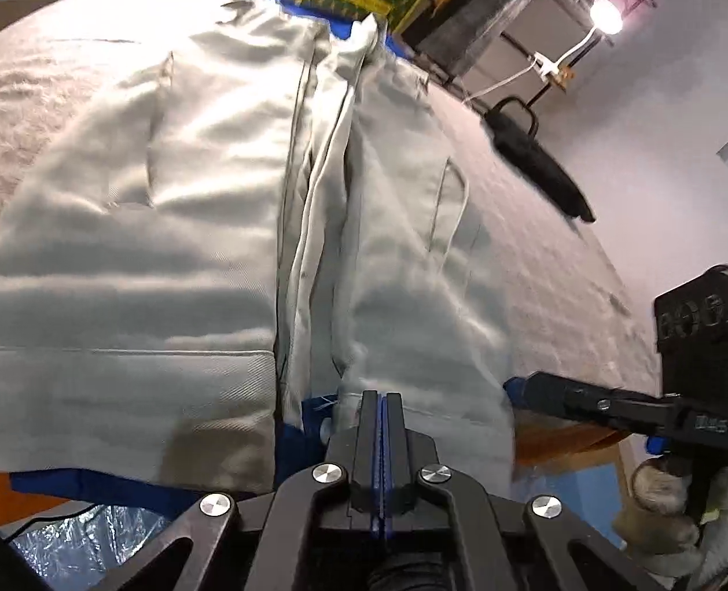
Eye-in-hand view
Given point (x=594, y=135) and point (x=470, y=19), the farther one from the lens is point (x=594, y=135).
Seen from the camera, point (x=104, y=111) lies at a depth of 127 mm.
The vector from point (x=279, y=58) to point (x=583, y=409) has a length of 369 mm.
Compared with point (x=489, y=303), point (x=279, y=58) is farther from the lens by 84 mm.
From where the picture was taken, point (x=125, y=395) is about 91 mm away.
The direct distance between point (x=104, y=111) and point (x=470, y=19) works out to 1069 mm.
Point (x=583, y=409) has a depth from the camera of 151 mm.
